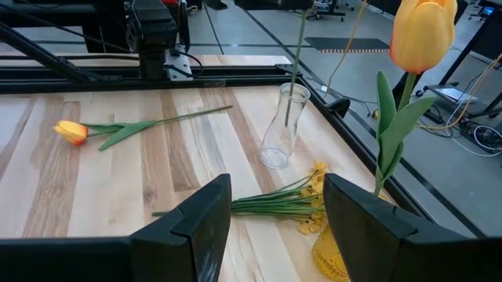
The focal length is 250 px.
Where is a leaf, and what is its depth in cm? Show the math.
Position in the image: (133, 128)
Edges: (103, 143), (150, 120)
Size in pixels = sqrt((150 - 103)^2 + (143 - 120)^2) = 52 px
Real size: about 9.0 cm
Distance from the camera = focal length * real size / size in pixels = 250 * 9.0 / 52 = 43.3 cm
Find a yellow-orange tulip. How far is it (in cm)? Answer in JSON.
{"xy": [72, 130], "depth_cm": 39.9}
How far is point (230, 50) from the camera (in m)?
2.98
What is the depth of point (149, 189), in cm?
37.8
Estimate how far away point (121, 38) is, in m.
0.79
